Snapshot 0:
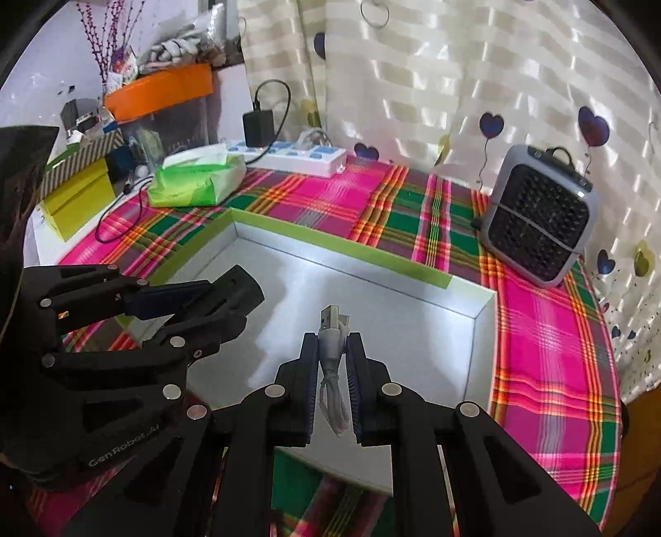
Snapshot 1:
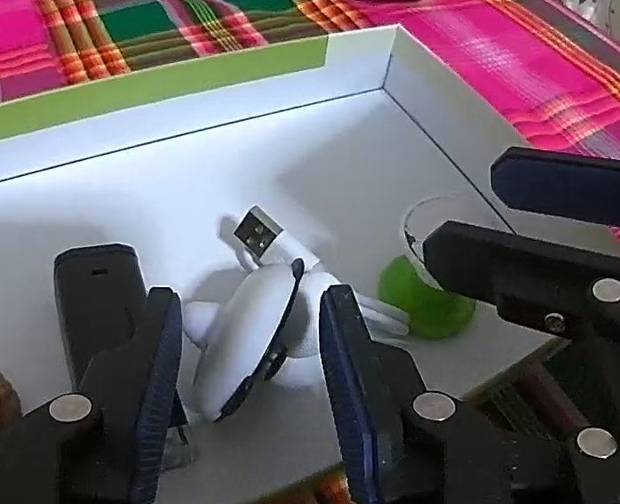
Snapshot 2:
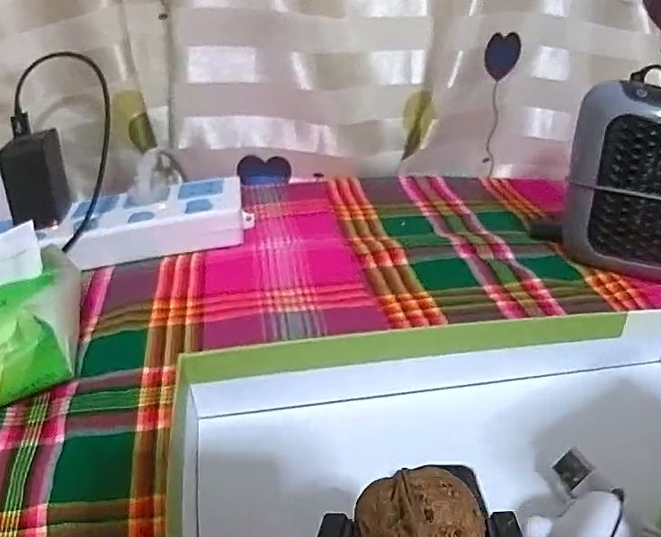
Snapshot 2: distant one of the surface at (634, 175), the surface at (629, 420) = surface at (634, 175)
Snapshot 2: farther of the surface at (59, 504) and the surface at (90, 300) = surface at (90, 300)
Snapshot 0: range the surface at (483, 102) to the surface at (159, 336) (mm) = 426
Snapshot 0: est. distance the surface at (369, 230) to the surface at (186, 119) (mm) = 478
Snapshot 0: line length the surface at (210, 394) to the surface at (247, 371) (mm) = 30
